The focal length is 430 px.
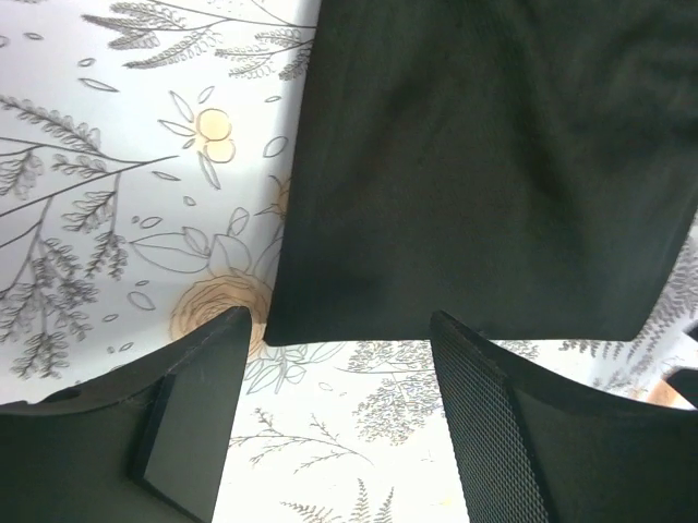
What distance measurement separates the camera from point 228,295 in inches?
6.32

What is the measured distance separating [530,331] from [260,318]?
0.498 feet

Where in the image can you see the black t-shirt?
[479,165]

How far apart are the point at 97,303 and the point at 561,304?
0.223 metres

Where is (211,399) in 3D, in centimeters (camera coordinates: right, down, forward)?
(-3.3, 3.4, 10.8)

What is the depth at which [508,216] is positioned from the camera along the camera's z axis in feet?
0.658

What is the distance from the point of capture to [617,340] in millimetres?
273

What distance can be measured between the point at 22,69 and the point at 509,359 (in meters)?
0.145

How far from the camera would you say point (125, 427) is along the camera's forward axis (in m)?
0.066

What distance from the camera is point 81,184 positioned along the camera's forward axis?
12.8 cm

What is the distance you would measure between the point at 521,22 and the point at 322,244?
118 mm

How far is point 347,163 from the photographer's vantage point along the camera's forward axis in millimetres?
159

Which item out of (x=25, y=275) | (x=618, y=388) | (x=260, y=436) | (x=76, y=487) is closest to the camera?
(x=76, y=487)

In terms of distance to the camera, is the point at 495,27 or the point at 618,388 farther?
the point at 618,388

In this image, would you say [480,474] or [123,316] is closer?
[480,474]

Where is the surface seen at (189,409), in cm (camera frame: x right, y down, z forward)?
(-3.3, 3.1, 9.3)

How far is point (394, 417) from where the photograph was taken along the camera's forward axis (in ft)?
0.730

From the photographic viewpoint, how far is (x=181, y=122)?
0.133 m
